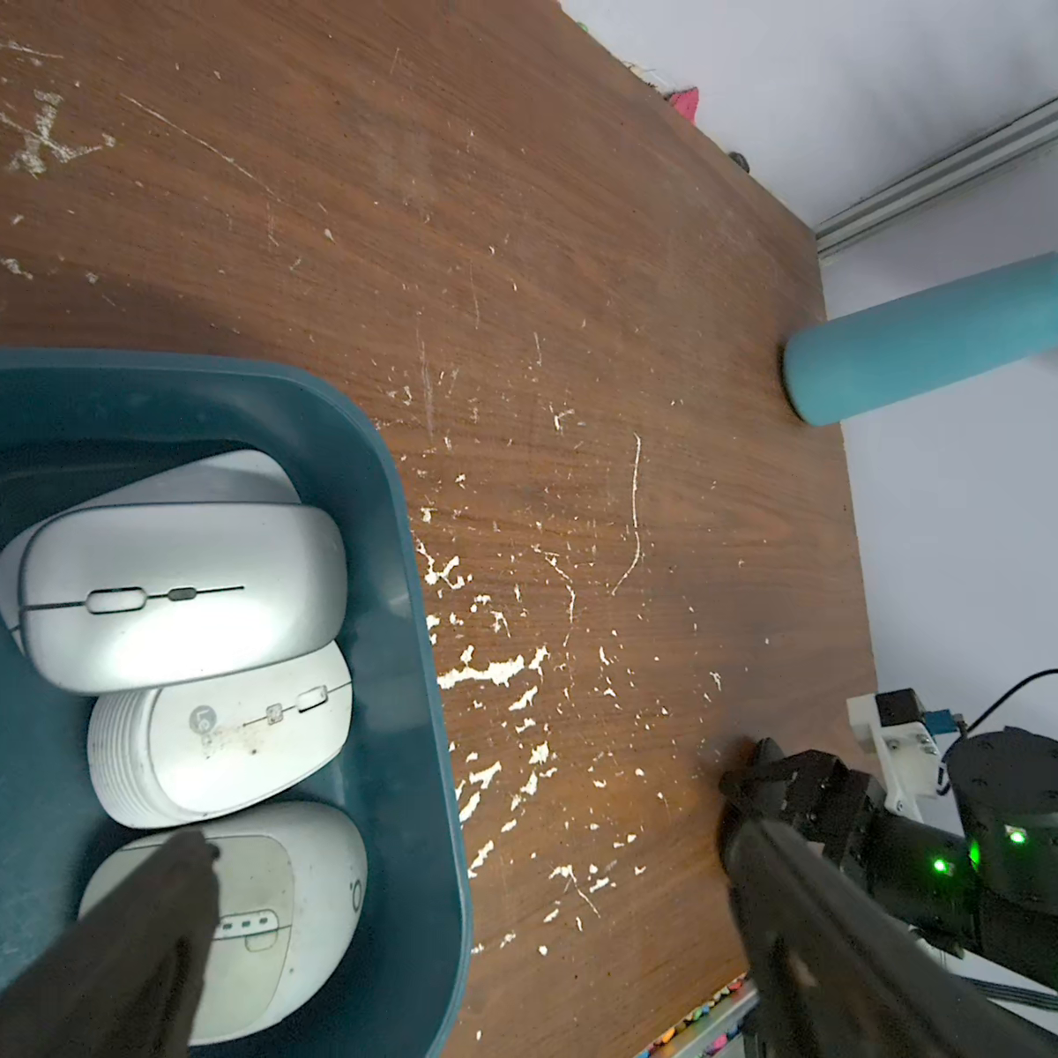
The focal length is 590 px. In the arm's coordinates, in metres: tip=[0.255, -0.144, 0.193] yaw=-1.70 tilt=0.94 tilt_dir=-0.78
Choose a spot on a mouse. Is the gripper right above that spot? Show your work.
Mouse: pixel (197, 747)
Where the gripper would land: (195, 761)
Offset right in the image ~ 0.000 m
Offset up in the image ~ 0.004 m
Image right, in the arm's axes = (cos(yaw), sin(yaw)) = (cos(-1.70), sin(-1.70)) = (-0.129, -0.992)
Image up, in the arm's axes = (-sin(yaw), cos(yaw)) = (0.992, -0.129)
Move = offset right * image right + offset up * image up = 0.000 * (-0.129, -0.992) + 0.004 * (0.992, -0.129) = (0.004, -0.001) m
Target = tip + move = (0.255, -0.144) + (0.004, -0.001) = (0.259, -0.145) m
Distance to move = sqrt(0.004**2 + (-0.001)**2) = 0.004 m
Lined up (within 0.02 m)? 0.004 < 0.02, so yes
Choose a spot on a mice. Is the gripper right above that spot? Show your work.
Mice: pixel (161, 592)
Where the gripper would land: (195, 761)
Offset right in the image ~ -0.020 m
Offset up in the image ~ 0.051 m
Image right, in the arm's axes = (cos(yaw), sin(yaw)) = (cos(-1.70), sin(-1.70)) = (-0.129, -0.992)
Image up, in the arm's axes = (-sin(yaw), cos(yaw)) = (0.992, -0.129)
Move = offset right * image right + offset up * image up = -0.020 * (-0.129, -0.992) + 0.051 * (0.992, -0.129) = (0.053, 0.013) m
Target = tip + move = (0.255, -0.144) + (0.053, 0.013) = (0.308, -0.131) m
Distance to move = sqrt(0.053**2 + 0.013**2) = 0.055 m
Lined up (within 0.02 m)? 0.055 >= 0.02, so no
